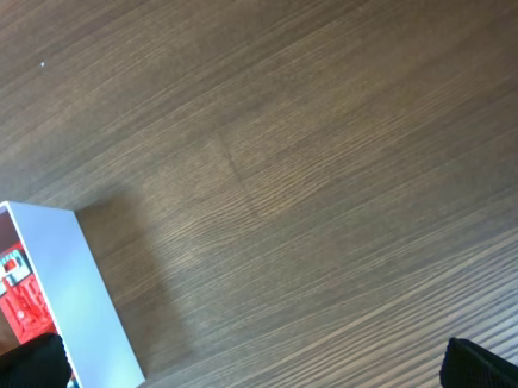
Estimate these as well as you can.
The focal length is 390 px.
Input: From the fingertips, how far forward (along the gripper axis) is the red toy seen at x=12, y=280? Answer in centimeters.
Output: 20.7 cm
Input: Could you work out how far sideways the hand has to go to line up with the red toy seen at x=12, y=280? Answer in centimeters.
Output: left: 21.2 cm
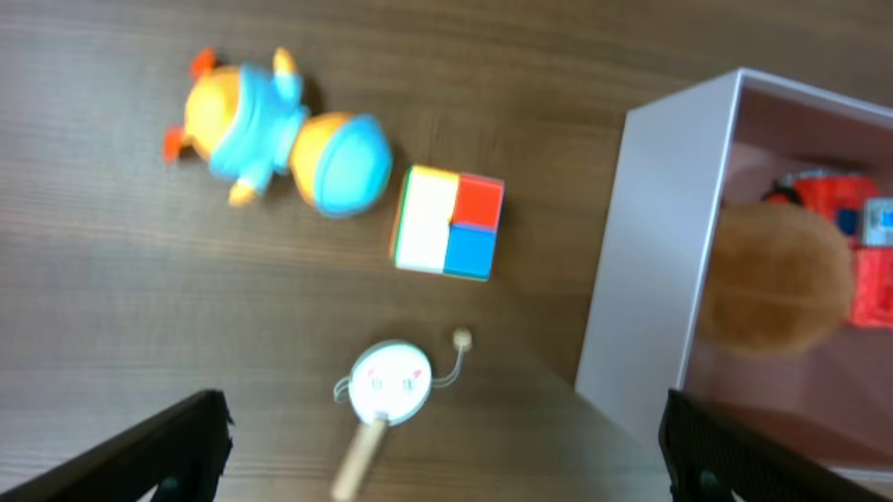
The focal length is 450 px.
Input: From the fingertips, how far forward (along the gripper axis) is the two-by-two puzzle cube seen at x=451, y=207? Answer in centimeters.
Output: 14.7 cm
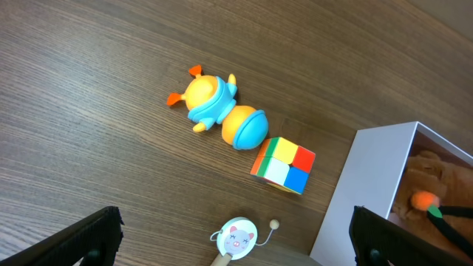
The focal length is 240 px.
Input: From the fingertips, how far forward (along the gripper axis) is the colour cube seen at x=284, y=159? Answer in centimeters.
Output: 15.4 cm
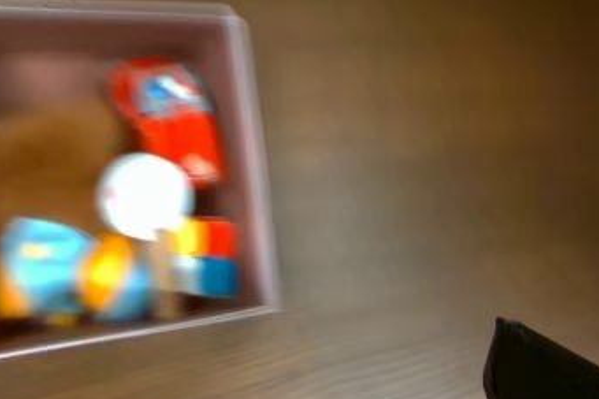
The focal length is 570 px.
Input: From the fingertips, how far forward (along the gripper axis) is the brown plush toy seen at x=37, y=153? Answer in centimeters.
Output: 25.5 cm
